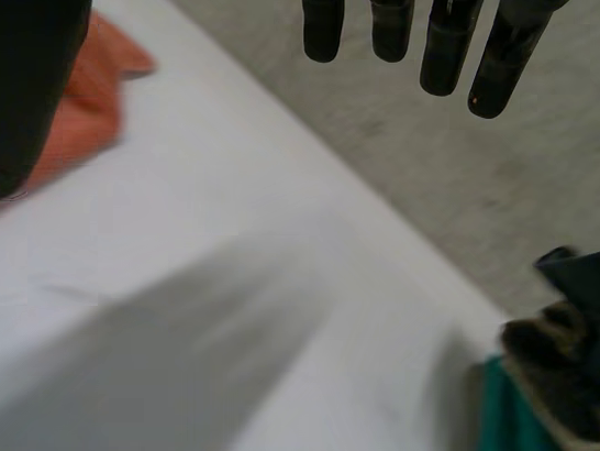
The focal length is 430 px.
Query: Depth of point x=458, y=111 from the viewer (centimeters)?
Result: 59.8 centimeters
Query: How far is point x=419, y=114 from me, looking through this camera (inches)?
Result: 24.4 inches
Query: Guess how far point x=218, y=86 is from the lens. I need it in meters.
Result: 0.560 meters
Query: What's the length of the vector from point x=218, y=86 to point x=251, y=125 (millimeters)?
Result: 80 millimeters
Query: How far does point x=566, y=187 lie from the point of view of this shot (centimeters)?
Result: 57.1 centimeters
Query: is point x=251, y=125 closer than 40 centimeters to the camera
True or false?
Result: false
